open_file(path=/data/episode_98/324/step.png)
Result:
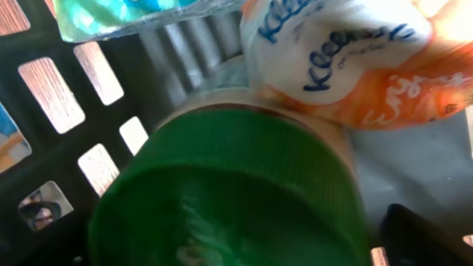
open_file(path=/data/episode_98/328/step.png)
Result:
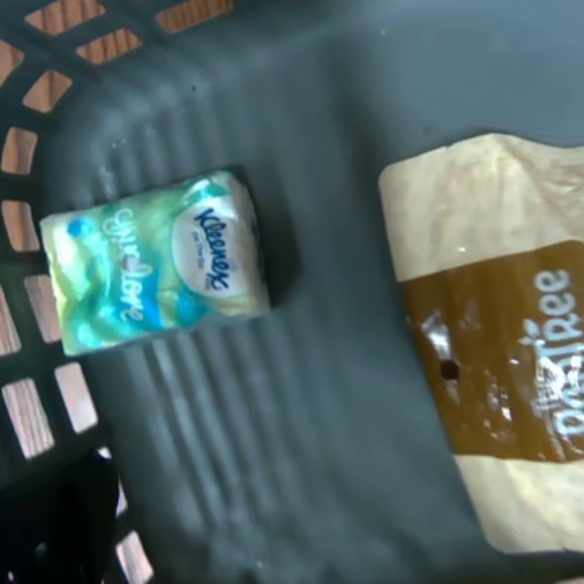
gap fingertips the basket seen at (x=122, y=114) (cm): 18
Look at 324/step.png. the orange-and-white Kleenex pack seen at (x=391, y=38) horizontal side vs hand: right
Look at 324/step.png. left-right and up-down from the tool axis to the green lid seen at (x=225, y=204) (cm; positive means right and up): [0, 3]
